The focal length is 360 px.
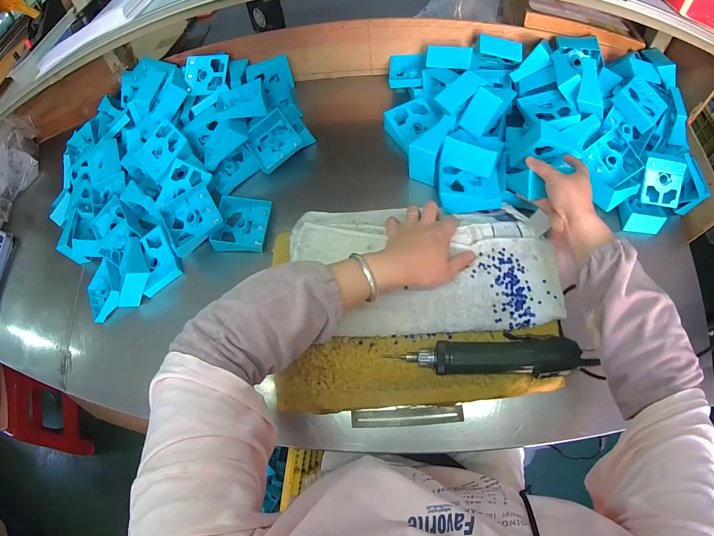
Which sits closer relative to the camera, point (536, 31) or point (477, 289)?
point (477, 289)

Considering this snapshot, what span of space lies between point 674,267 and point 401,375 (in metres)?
0.506

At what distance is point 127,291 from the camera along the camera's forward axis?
19.70 inches

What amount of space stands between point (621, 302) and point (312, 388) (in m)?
0.369

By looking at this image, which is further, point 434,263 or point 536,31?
point 536,31

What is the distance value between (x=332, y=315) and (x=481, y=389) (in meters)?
0.215

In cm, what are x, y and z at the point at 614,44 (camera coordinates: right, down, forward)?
(47.0, -44.4, 45.6)

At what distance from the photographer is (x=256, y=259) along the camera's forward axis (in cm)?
54.5

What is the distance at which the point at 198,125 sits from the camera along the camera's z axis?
1.925 ft

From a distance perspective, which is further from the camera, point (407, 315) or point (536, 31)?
point (536, 31)

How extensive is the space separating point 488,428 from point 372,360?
17.4 cm

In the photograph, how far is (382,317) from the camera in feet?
1.451

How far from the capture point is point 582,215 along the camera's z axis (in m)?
0.335

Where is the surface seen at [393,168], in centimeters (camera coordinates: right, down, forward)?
(6.4, -18.3, 64.4)

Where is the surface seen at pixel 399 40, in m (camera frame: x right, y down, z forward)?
(0.063, -0.432, 0.580)

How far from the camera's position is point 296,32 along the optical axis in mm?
575

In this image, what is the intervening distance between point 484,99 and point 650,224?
0.354 m

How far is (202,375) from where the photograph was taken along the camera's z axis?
0.261m

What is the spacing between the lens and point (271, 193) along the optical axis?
59.7 cm

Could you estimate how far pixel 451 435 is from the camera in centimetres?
41.2

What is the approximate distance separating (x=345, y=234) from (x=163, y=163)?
0.351 m
